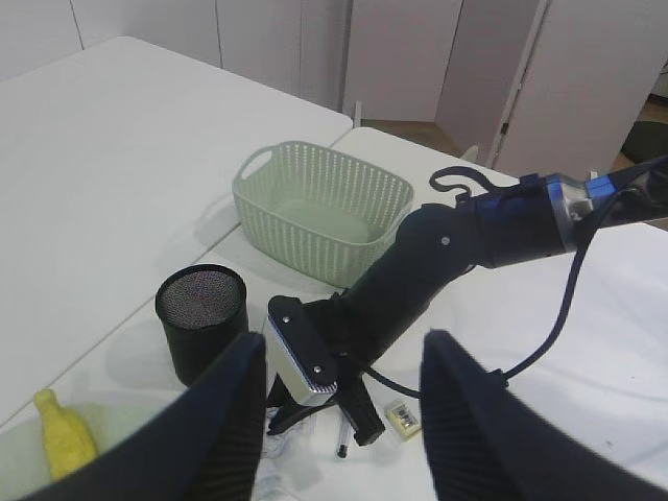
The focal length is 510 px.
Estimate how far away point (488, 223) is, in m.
0.400
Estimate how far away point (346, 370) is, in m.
0.423
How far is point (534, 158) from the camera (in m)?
1.842
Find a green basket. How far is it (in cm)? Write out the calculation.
Pixel: (318, 209)
Edges: (290, 267), (341, 153)
Size in pixels = sqrt((341 - 290)^2 + (267 - 153)^2) = 125 px
True size ≈ 17.2 cm
Depth = focal length * true size / size in pixels = 510 * 17.2 / 125 = 70.2 cm
